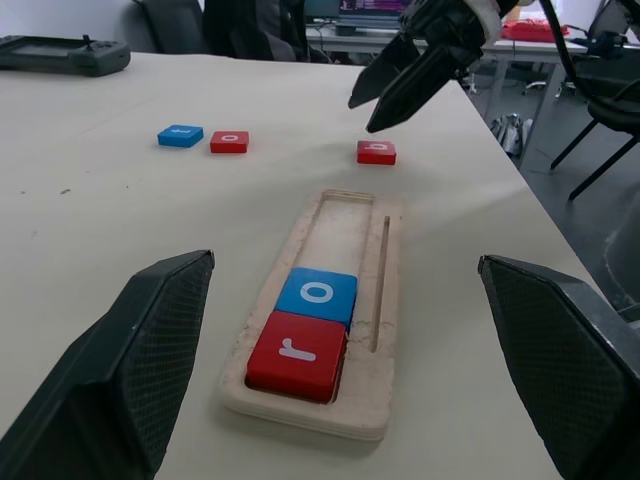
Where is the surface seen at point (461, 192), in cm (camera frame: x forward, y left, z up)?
(27.8, -10.0, 3.6)

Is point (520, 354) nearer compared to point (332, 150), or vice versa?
point (520, 354)

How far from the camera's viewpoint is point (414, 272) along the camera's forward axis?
0.197 meters

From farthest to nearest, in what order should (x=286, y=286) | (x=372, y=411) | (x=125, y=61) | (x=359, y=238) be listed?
(x=125, y=61) → (x=359, y=238) → (x=286, y=286) → (x=372, y=411)

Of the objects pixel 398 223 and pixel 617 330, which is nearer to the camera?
pixel 617 330

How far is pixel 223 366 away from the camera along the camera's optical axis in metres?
0.148

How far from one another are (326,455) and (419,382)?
44 millimetres

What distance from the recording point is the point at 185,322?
0.268ft

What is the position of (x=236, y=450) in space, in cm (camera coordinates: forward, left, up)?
(12.1, 2.6, -6.4)

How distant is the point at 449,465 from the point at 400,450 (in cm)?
1.5

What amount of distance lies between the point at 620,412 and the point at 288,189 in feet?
0.768

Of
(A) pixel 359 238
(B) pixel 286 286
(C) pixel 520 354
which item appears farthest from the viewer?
(A) pixel 359 238

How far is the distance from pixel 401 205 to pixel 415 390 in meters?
0.132

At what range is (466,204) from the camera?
0.866ft

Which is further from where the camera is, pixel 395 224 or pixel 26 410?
pixel 395 224

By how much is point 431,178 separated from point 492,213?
0.057 metres

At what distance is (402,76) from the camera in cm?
28.0

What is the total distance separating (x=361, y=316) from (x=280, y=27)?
1246 millimetres

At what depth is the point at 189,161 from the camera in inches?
12.19

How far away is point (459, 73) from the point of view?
273mm

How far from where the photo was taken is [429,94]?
0.284m

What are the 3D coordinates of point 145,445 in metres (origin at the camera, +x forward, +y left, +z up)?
(0.064, 0.028, -0.033)

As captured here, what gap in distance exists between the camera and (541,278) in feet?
0.254
